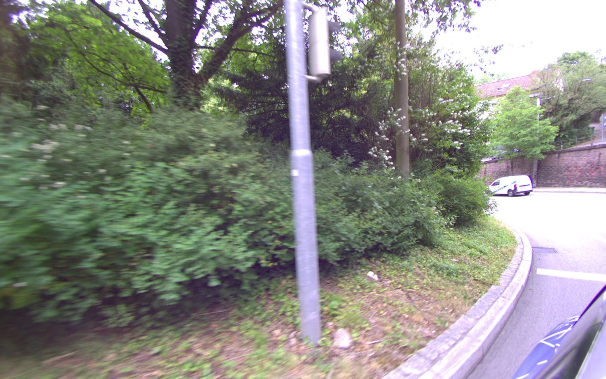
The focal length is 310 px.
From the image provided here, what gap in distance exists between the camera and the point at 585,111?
37.2 metres

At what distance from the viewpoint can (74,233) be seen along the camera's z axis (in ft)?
8.48

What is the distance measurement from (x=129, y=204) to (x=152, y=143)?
62 cm

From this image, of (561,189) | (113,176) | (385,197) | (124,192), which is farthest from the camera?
(561,189)

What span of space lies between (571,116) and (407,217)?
45.0 meters

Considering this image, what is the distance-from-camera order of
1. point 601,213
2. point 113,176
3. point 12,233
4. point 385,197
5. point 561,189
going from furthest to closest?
point 561,189, point 601,213, point 385,197, point 113,176, point 12,233

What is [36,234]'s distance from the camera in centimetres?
210

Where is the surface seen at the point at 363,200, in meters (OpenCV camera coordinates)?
(1.05, 0.23, 5.14)

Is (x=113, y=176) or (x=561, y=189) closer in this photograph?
(x=113, y=176)

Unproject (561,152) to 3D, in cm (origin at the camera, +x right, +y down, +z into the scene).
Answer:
(2700, -332, 3224)

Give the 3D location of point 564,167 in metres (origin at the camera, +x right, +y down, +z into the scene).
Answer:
(27.03, -1.84, 31.85)

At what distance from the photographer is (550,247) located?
814 centimetres

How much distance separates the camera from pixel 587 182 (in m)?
29.4

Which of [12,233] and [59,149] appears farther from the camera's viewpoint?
[59,149]

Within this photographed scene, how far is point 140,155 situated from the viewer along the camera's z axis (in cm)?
323

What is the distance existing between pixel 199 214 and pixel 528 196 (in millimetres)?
31166

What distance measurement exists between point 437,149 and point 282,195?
5.87 m

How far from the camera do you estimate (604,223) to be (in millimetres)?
11585

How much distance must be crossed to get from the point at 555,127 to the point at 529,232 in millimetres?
29292

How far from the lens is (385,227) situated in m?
5.11

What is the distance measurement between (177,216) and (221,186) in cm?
50

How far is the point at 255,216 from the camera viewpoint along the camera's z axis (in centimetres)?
400
